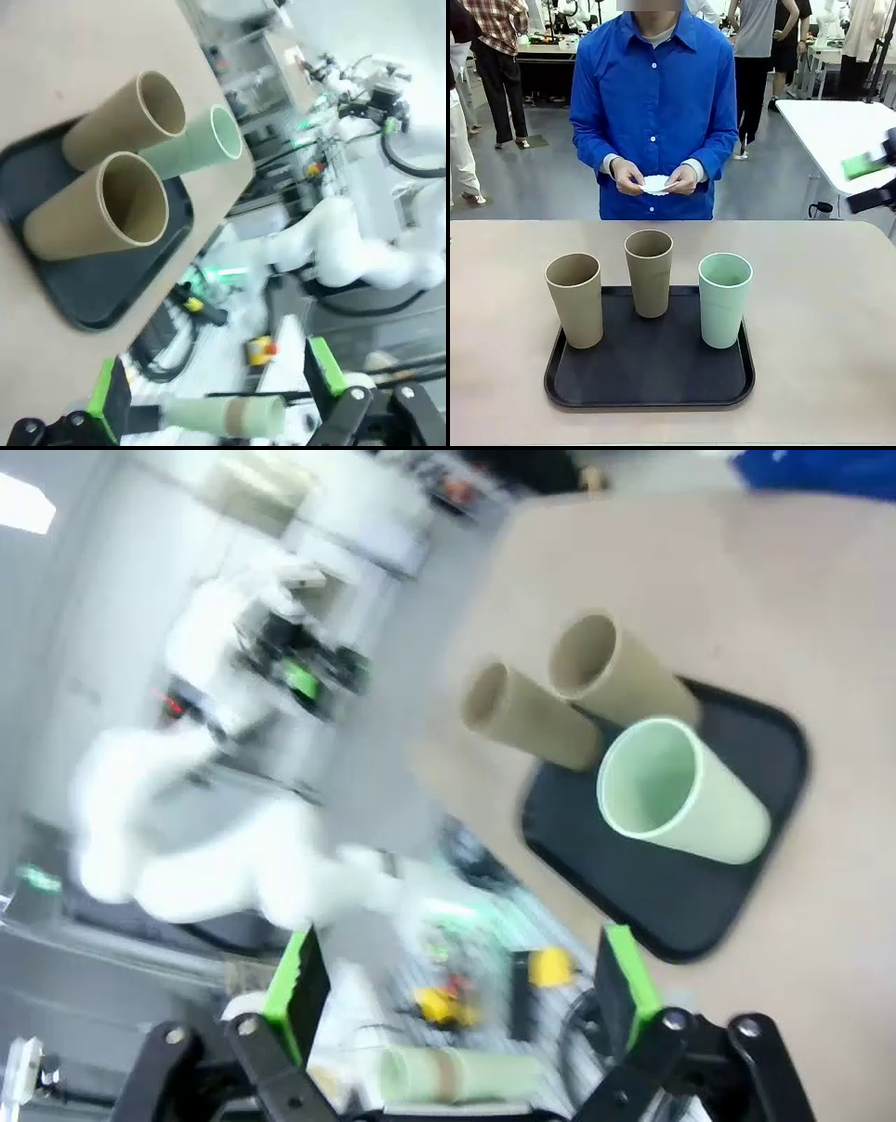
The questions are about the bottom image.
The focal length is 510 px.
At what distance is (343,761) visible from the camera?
3.940 m

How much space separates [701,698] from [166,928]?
5.063 metres

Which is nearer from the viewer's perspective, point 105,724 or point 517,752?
point 517,752

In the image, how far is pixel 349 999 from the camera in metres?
1.156

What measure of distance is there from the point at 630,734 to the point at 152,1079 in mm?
358

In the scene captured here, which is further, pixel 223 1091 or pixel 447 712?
pixel 447 712

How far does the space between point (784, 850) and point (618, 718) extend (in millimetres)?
199

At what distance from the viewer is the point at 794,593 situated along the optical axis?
0.413m

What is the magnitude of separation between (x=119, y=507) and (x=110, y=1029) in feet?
11.829

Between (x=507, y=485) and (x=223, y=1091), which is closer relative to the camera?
(x=223, y=1091)

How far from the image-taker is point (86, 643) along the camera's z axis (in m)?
3.036

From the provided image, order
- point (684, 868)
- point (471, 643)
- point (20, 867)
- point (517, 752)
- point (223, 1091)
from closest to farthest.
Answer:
1. point (223, 1091)
2. point (684, 868)
3. point (517, 752)
4. point (471, 643)
5. point (20, 867)

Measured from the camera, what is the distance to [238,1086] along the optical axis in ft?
0.298

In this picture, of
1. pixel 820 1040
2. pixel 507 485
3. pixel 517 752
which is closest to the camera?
pixel 820 1040

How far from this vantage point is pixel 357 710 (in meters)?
3.992

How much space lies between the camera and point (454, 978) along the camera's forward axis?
884 millimetres

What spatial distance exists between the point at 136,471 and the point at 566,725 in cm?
408.1

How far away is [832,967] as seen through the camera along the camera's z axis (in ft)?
1.017

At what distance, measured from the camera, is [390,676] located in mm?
3598

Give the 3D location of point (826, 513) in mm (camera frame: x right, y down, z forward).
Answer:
(405, -311, 382)

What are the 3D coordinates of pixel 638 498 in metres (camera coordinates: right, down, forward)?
(0.281, -0.462, 0.652)

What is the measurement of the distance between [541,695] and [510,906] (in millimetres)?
453

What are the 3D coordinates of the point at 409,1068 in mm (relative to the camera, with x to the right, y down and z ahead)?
(-58, 342, 583)
